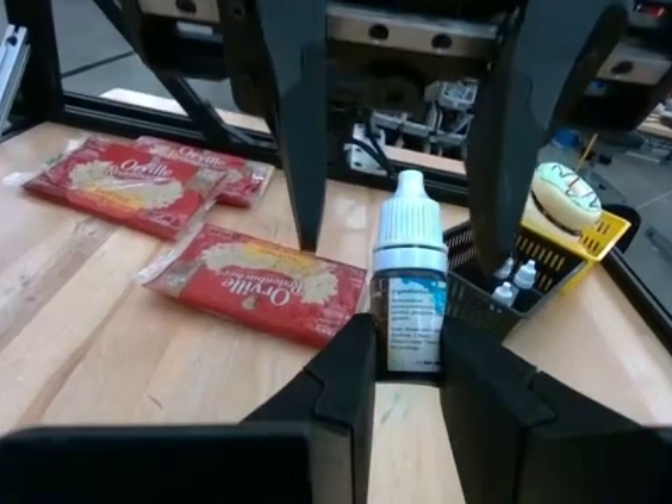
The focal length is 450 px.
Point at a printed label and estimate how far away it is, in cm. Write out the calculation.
Position in the image: (417, 294)
Edge pixels: (417, 277), (417, 371)
Apparent size = 371 - 277 = 94 px
Real size ≈ 1.9 cm
Depth = focal length * real size / apparent size = 450 * 1.9 / 94 = 9.1 cm
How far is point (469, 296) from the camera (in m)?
0.37
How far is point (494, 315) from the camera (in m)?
0.35
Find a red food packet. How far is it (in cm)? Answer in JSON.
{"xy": [268, 286], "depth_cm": 36.1}
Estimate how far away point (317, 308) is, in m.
0.35
